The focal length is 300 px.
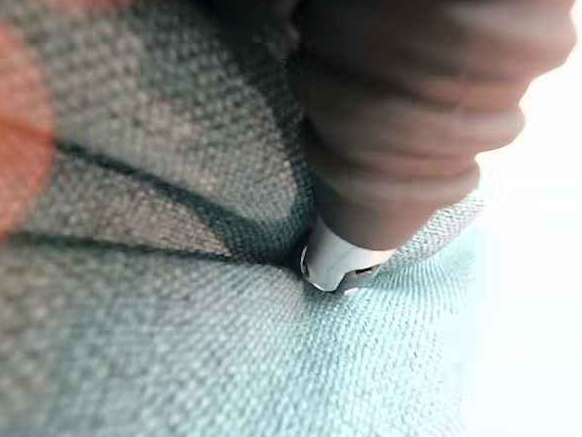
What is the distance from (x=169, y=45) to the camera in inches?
2.41

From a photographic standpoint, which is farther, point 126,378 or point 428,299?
point 428,299

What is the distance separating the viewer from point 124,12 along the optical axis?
55mm

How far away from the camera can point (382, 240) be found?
69 mm

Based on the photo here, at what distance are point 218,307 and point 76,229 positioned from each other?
35 mm

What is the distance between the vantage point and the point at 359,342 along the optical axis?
0.258 ft

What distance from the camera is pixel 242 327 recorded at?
73mm

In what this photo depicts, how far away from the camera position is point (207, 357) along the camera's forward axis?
0.067 metres

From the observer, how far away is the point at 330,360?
7.5 cm

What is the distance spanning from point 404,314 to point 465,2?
0.076 metres

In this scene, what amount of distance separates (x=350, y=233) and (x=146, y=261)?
0.157ft

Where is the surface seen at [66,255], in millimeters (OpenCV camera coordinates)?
(-45, 8, 61)

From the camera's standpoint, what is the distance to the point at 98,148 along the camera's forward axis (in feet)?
0.203

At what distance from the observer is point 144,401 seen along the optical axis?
0.186 ft

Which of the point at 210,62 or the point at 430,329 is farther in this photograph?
the point at 430,329

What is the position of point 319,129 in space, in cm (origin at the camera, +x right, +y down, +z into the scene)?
(0.6, -1.9, 6.4)

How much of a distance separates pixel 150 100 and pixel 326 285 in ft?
0.197

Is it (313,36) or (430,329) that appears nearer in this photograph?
(313,36)

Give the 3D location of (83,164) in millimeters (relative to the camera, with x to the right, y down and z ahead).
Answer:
(-43, -11, 63)

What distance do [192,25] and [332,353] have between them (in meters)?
0.081
